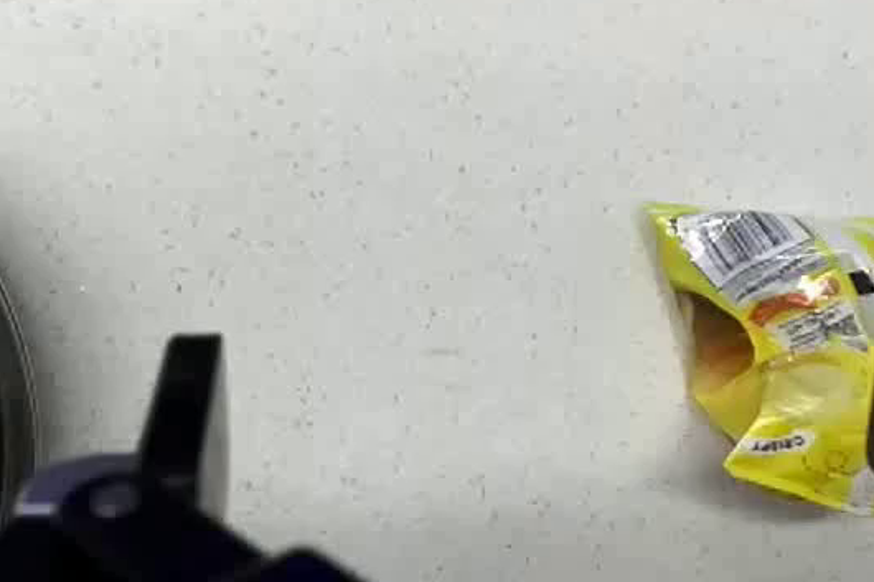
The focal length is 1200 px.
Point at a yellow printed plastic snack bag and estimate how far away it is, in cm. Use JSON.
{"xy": [794, 289], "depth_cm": 48.1}
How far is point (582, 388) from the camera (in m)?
0.512
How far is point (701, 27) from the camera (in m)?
0.513
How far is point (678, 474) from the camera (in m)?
0.525
